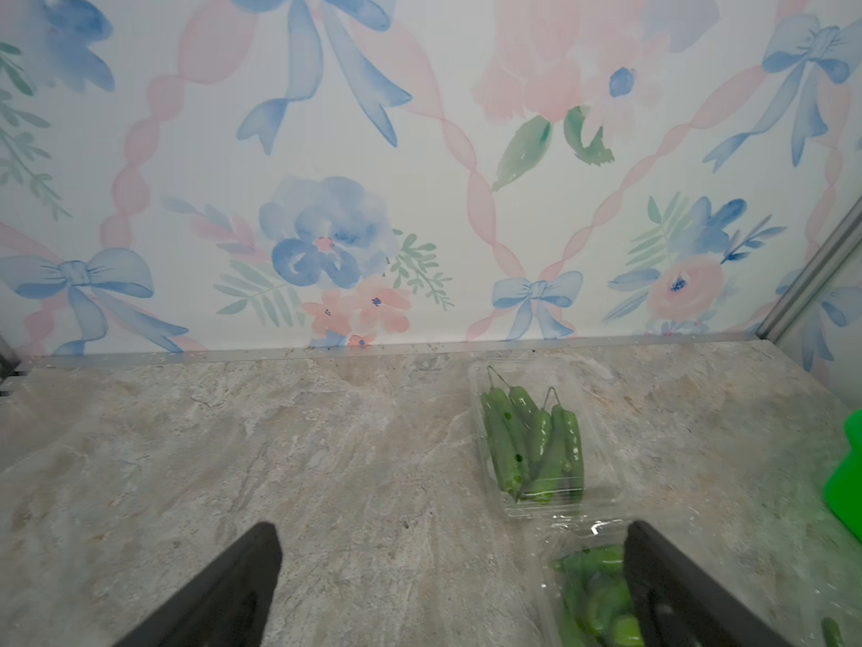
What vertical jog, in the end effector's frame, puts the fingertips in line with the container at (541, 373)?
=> Down 19 centimetres
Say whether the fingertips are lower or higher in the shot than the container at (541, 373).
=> Lower
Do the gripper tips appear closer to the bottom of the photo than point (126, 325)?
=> Yes
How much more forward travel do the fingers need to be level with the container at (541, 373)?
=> 37 centimetres
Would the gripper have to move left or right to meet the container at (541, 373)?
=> Right
